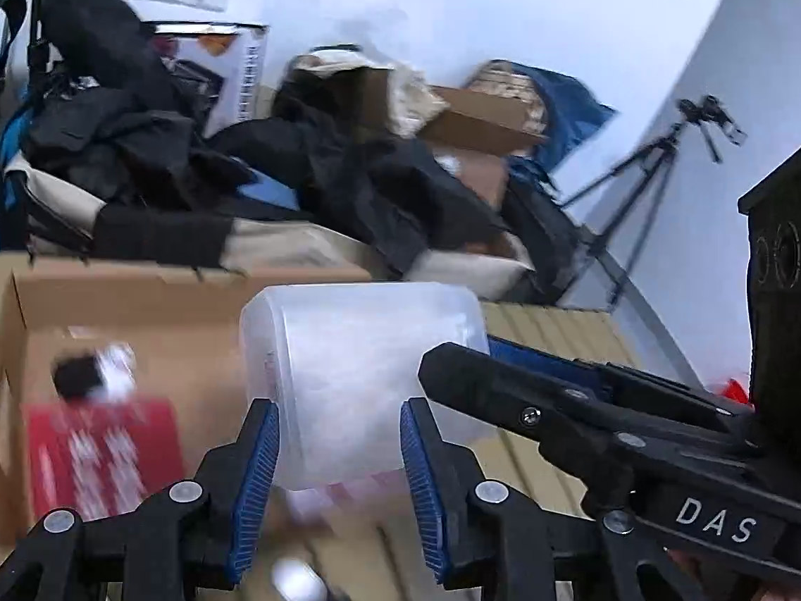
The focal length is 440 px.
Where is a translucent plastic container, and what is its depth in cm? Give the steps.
Location: (363, 380)
Endpoints: (355, 284), (382, 472)
Span in pixels = √((382 - 355)² + (472 - 284)²) = 190 px
Actual span ≈ 6.3 cm
Distance = focal length × actual span / span in pixels = 440 × 6.3 / 190 = 14.6 cm
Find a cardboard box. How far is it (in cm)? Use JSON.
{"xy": [146, 330], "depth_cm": 34.2}
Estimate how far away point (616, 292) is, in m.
1.02
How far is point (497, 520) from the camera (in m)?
0.07
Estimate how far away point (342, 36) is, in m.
0.76
